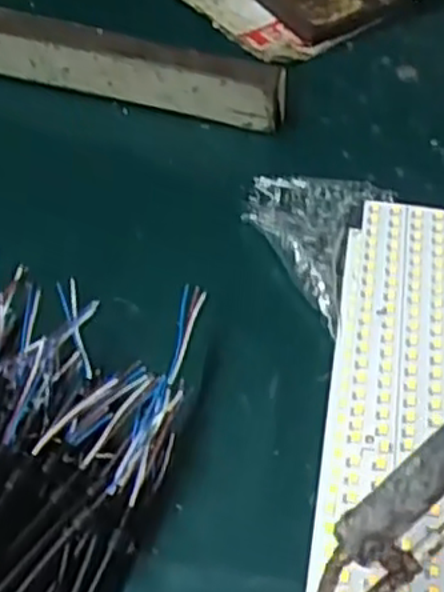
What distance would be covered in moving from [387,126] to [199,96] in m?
0.09

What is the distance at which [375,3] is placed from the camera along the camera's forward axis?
1.410 ft

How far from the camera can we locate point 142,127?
1.286ft

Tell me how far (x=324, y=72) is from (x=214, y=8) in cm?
7.4

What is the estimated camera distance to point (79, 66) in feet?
1.24

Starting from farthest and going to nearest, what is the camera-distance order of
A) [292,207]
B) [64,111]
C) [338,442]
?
[64,111] > [292,207] > [338,442]

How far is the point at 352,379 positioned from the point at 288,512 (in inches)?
2.14

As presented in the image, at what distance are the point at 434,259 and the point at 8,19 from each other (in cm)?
22.5

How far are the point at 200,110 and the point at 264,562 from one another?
21.3 centimetres

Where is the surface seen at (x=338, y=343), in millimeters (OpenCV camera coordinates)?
(44, 18, 308)

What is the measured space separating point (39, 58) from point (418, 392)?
0.23 meters

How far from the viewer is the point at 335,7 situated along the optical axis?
426 mm

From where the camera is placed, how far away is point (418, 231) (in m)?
0.34

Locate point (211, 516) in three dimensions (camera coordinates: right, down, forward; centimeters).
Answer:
(-0.3, 7.3, 26.7)

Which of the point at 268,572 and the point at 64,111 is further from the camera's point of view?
the point at 64,111

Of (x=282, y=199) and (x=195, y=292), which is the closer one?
(x=195, y=292)

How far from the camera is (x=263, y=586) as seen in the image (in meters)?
0.26

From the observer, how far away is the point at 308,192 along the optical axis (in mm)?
352

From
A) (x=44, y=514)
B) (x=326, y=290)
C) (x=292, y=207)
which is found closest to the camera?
(x=44, y=514)

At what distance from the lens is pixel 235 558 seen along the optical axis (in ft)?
0.85

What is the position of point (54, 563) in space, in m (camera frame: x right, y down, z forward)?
(-0.050, 0.079, 0.241)

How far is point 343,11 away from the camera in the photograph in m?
0.42

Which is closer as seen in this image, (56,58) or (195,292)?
(195,292)
